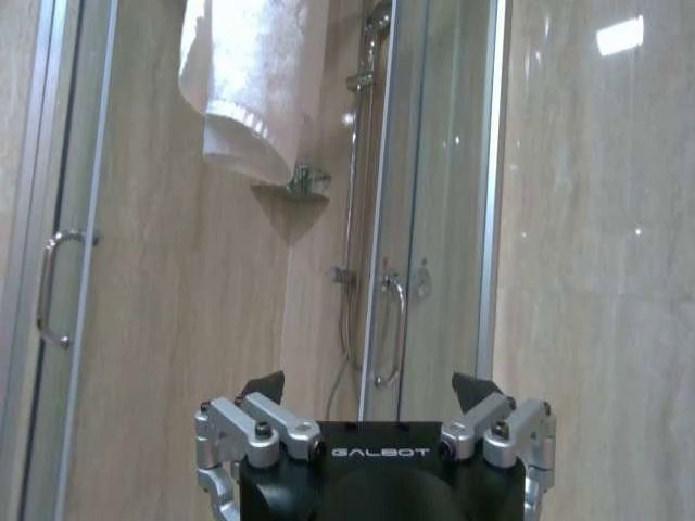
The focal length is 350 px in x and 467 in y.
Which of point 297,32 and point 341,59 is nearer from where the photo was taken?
point 297,32

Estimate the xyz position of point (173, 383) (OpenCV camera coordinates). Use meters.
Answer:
(-0.580, 0.290, 1.150)

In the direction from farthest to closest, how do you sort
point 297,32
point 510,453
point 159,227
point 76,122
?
1. point 159,227
2. point 76,122
3. point 297,32
4. point 510,453

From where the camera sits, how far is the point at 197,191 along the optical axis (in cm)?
119.7

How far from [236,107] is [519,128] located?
0.761 meters

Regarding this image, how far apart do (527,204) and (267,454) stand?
0.892 meters

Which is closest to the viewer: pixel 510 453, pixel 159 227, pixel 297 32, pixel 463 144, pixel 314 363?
pixel 510 453

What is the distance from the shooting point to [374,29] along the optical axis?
48.34 inches

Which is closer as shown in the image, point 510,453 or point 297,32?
point 510,453

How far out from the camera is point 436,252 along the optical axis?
101.3 centimetres

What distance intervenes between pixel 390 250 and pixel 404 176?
0.338 feet

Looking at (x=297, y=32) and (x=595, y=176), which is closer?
(x=297, y=32)

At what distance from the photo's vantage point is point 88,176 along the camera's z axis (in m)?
0.611

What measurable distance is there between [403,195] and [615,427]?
56.5 cm

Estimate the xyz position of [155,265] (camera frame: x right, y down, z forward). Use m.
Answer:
(-0.610, -0.001, 1.102)

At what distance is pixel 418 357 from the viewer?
101.1 cm

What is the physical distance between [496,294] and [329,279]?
611 millimetres

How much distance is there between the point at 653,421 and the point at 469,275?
1.398 feet

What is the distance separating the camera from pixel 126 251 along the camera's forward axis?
1037mm

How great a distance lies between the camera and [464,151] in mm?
977

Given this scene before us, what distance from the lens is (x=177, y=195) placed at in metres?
1.151

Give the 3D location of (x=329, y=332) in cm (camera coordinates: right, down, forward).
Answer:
(-7.3, 18.0, 127.0)

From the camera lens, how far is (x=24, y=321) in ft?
2.782
